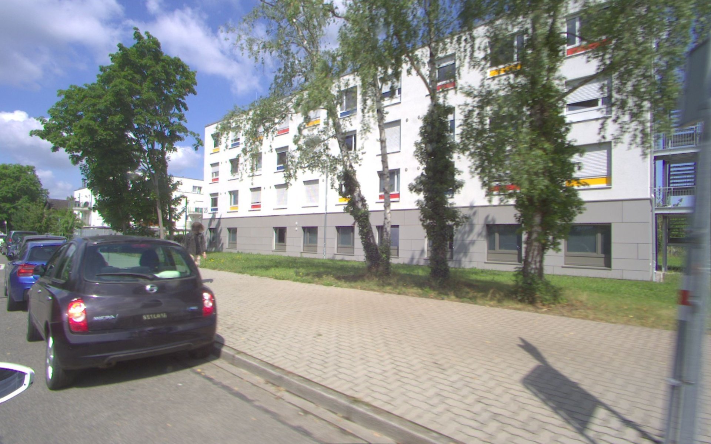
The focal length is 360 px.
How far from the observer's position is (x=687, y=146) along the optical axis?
17820 millimetres

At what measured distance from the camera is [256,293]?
903cm

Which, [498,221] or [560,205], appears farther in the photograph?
[498,221]

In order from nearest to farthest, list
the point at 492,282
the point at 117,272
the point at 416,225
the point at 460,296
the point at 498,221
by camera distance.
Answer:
1. the point at 117,272
2. the point at 460,296
3. the point at 492,282
4. the point at 498,221
5. the point at 416,225

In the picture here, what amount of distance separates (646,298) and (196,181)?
72239 mm

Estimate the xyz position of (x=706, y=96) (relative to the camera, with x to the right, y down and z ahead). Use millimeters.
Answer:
(2590, -941, 2684)

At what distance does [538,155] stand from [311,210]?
20919 mm

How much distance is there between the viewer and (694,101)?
110 inches

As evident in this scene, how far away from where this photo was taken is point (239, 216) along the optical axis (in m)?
32.2

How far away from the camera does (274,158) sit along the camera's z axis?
2912cm

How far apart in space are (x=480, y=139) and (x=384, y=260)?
222 inches

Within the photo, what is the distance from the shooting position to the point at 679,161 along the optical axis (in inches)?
744

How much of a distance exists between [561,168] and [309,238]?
2162 centimetres

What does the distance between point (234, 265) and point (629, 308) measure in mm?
12995

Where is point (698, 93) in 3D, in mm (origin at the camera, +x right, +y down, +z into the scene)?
(2610, -988, 2768)

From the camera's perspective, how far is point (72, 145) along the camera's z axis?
23.8 meters

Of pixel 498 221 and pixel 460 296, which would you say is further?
pixel 498 221

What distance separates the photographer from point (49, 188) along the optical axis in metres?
74.1

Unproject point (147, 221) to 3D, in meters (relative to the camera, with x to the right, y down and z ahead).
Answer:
(-14.62, -0.49, 25.51)

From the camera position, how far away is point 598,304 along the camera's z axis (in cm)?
795

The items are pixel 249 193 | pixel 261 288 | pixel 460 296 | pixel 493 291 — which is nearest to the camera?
pixel 460 296

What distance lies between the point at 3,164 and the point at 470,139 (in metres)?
97.1
